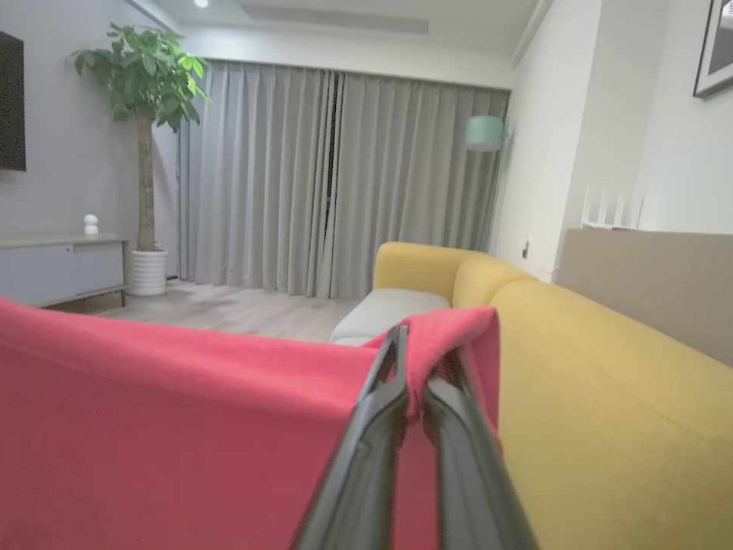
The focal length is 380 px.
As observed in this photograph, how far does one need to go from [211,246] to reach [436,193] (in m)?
2.187

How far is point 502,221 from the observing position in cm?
282.3

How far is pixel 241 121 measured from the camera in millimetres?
3650

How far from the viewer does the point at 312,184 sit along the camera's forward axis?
11.895 feet

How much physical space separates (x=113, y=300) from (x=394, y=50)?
3.000 m

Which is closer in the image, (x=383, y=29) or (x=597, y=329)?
(x=597, y=329)

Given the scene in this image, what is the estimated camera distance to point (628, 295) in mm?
983

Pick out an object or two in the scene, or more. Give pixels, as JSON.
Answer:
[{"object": "garment", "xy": [152, 428]}]

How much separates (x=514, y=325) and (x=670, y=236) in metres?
0.444

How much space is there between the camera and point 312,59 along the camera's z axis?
3455mm

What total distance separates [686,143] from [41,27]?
11.195ft

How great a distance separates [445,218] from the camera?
3.487 meters

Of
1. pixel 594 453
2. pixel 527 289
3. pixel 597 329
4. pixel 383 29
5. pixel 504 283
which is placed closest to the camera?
pixel 594 453

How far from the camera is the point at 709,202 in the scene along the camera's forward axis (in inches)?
40.80

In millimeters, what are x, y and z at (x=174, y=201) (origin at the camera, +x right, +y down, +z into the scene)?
(-1775, -678, 3788)

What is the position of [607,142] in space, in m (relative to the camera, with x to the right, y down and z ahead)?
(0.994, -0.553, 1.480)

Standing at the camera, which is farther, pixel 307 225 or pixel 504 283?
pixel 307 225

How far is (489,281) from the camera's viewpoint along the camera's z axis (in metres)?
1.582
